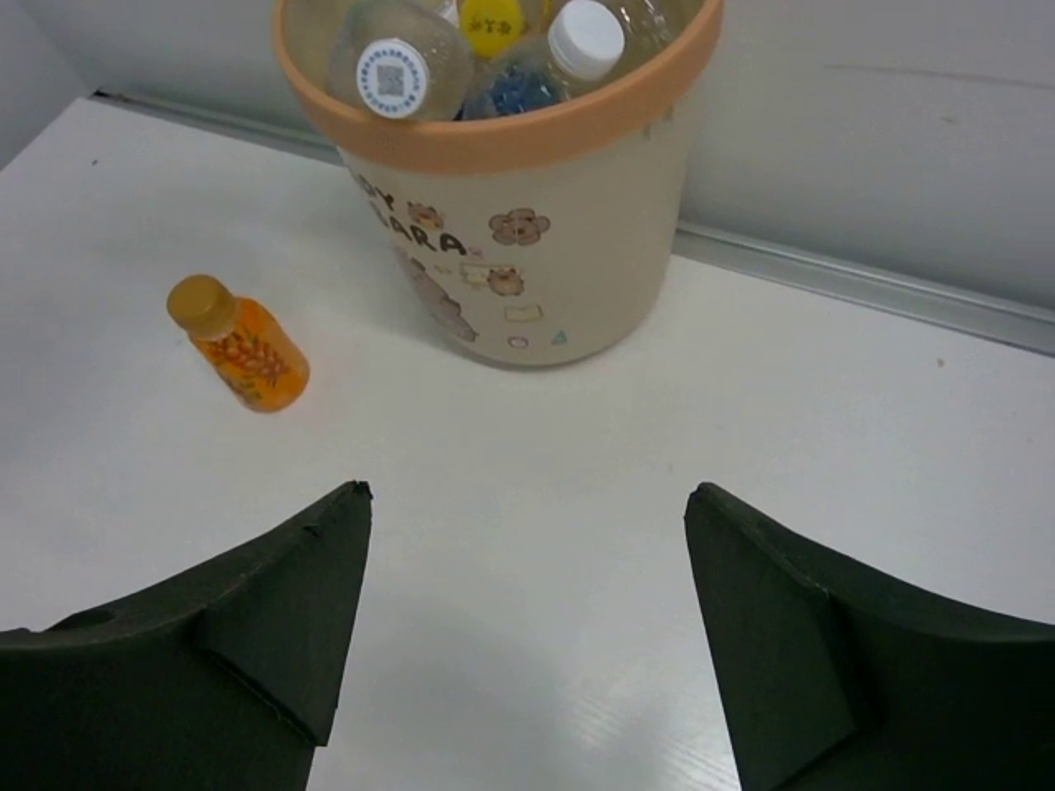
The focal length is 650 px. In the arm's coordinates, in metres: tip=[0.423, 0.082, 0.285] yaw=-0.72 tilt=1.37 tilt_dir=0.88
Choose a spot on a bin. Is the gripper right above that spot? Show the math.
Bin: pixel (528, 231)
Where the gripper would land: (591, 668)
Gap right in the image ≈ -0.018 m
Gap up in the image ≈ 0.205 m
Image right, in the arm's axes = (cos(yaw), sin(yaw)) = (cos(-0.72), sin(-0.72)) = (0.752, -0.659)
Image up, in the arm's axes = (-sin(yaw), cos(yaw)) = (0.659, 0.752)
Move = gap right × image right + gap up × image up = -0.018 × (0.752, -0.659) + 0.205 × (0.659, 0.752) = (0.122, 0.166) m
Target = tip + move = (0.423, 0.082) + (0.122, 0.166) = (0.545, 0.248) m
Distance to move = √(0.122² + 0.166²) = 0.206 m
Lined up (within 0.02 m)? 0.206 ≥ 0.02, so no
